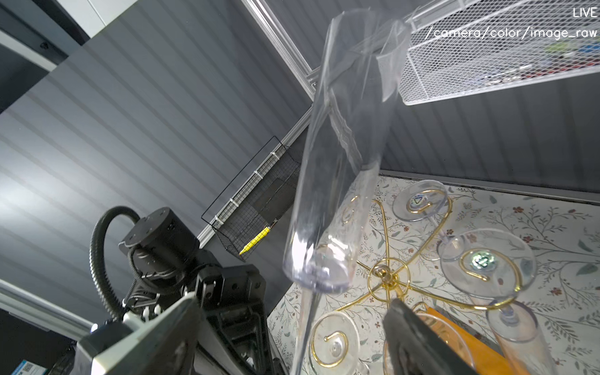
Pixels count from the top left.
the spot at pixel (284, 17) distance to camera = 71.2 centimeters
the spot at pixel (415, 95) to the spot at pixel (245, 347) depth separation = 23.7 centimeters
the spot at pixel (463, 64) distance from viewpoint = 36.4 centimeters
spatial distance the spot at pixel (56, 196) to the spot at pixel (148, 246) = 58.8 centimeters
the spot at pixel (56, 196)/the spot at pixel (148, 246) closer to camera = the spot at pixel (148, 246)
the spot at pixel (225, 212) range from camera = 76.1 centimeters
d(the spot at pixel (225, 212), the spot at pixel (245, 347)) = 58.6 centimeters
